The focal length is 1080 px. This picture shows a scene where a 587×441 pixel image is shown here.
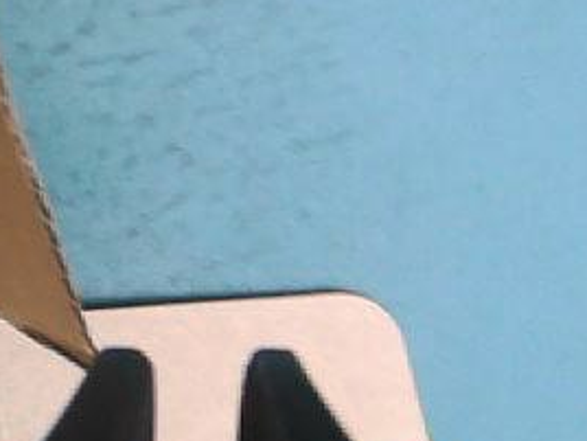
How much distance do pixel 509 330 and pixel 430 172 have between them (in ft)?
0.17

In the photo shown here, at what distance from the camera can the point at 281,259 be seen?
0.27m

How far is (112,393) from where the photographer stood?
4.12 inches

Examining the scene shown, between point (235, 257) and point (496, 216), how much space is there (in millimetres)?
73

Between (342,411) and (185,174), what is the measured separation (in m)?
0.08

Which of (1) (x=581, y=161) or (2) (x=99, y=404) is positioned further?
(1) (x=581, y=161)

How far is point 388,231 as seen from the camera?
277 mm

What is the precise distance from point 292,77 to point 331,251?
45 millimetres

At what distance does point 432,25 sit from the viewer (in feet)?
0.88

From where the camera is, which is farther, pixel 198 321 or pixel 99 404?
pixel 198 321

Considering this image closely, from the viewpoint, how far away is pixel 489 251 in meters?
0.29

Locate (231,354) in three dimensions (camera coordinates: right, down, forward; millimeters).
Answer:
(-15, 32, 264)

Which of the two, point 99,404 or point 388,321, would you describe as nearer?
point 99,404

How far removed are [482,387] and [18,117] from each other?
0.14m

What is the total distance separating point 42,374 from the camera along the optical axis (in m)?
0.25

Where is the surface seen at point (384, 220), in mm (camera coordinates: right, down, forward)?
(23, 0, 275)

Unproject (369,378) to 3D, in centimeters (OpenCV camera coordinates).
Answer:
(1.9, 4.0, 28.2)

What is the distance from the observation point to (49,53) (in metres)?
0.23

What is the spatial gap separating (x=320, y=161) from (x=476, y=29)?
0.171ft

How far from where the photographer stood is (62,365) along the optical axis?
0.810 ft

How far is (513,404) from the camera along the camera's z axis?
1.002 feet
